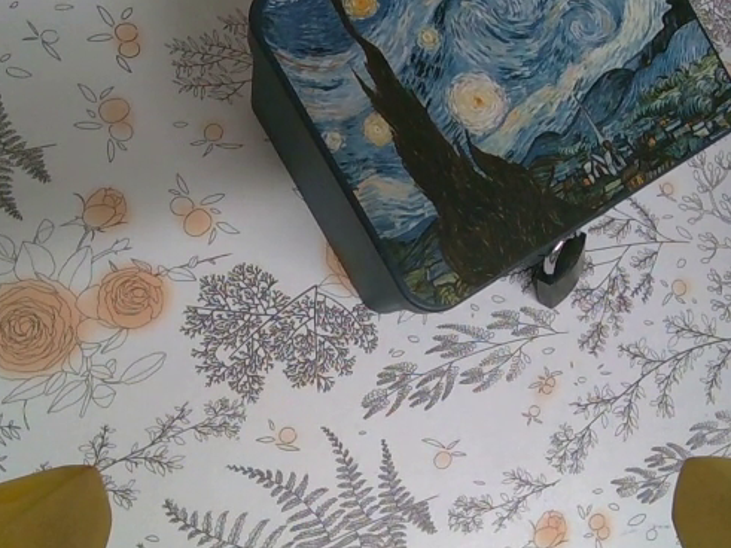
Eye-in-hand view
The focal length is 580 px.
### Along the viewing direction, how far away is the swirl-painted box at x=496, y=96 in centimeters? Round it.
Around 21 centimeters.

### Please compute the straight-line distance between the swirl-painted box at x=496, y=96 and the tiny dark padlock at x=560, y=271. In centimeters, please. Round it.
Around 9 centimeters.

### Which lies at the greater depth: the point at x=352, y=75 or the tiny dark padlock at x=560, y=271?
The tiny dark padlock at x=560, y=271 is further away.

